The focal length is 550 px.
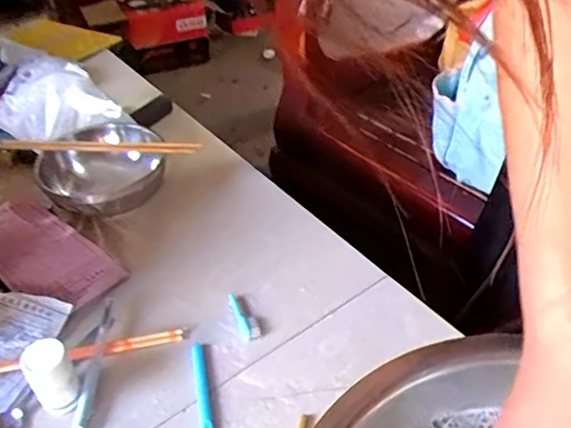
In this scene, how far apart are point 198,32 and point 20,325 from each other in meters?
1.572

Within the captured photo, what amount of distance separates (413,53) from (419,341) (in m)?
0.814

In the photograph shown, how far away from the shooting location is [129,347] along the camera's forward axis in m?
0.516

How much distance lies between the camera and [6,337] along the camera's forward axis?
517mm

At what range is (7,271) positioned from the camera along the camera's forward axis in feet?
1.865

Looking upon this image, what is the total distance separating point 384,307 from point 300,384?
0.120 metres

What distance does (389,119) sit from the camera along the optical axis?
115.3 centimetres

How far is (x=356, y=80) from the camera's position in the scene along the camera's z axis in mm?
1094

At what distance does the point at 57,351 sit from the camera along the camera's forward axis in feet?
1.460

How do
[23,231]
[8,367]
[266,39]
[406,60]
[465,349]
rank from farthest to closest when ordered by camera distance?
[266,39] → [406,60] → [23,231] → [8,367] → [465,349]

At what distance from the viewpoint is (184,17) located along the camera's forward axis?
1.883 meters

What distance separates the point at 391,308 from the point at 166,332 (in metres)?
0.219

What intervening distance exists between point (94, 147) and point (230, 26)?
4.745ft

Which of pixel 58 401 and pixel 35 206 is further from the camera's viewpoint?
pixel 35 206

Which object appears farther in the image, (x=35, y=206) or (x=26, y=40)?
(x=26, y=40)

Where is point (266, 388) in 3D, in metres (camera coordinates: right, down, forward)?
(-0.017, 0.152, 0.482)

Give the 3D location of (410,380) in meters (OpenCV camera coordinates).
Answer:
(0.082, 0.110, 0.367)

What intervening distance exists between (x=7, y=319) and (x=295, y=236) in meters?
0.306

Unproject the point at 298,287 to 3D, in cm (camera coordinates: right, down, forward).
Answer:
(1.3, 7.6, 57.3)

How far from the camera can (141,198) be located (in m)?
0.645

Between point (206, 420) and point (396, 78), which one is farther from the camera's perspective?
point (396, 78)

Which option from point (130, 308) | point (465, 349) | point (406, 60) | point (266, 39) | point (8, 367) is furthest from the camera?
point (266, 39)

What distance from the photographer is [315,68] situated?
3.289 feet
